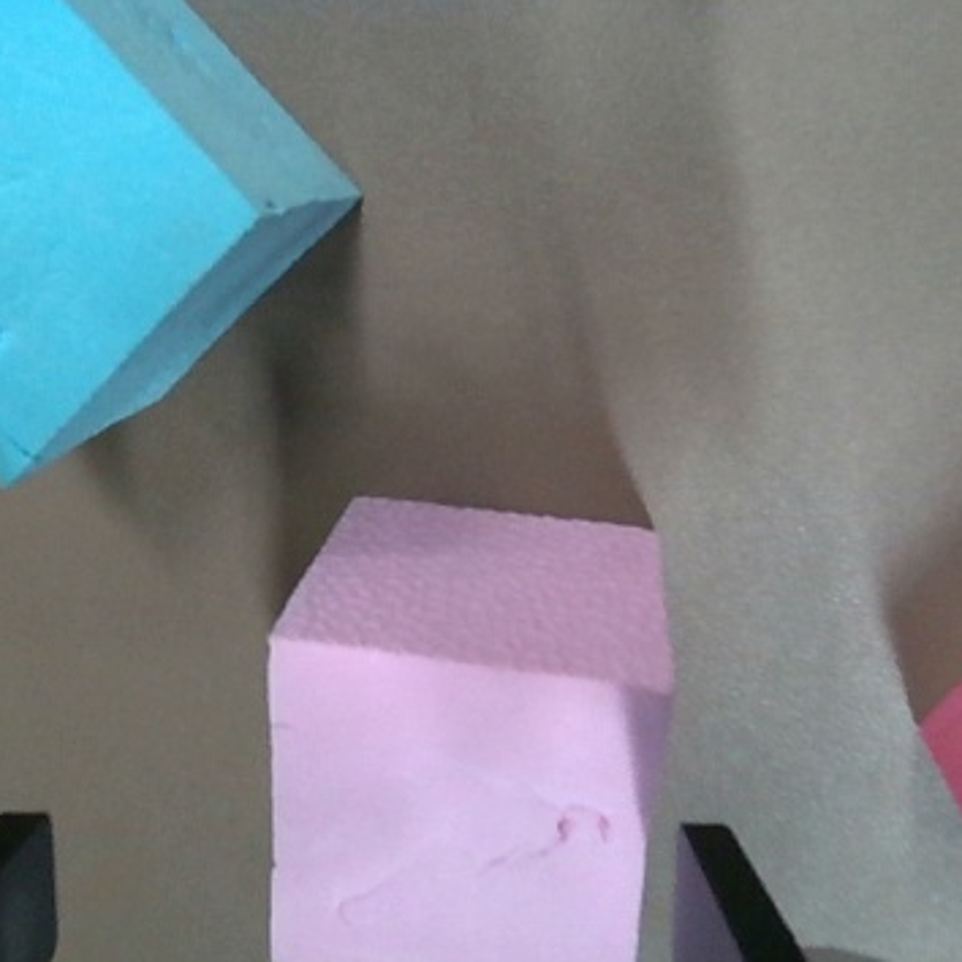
**Question:** In gripper coordinates, how is the light blue cube at x=4, y=156 offset from the fingertips? In mm, please. Roughly is fine. Answer in a sentence.
**Answer:** It needs 47 mm left, 107 mm up and 15 mm back.

**Question:** how much do we translate the arm in the plane at right angles to the fingers to target the pink cube at x=474, y=767
In mm, please. Roughly is fine. Answer in a sentence.
**Answer:** Jog 17 mm right and 20 mm up.

**Question:** Where along the depth axis is the pink cube at x=474, y=767, counting from the camera? In mm, please. Roughly is fine. Tell me briefly.
**Answer:** 157 mm from the camera.

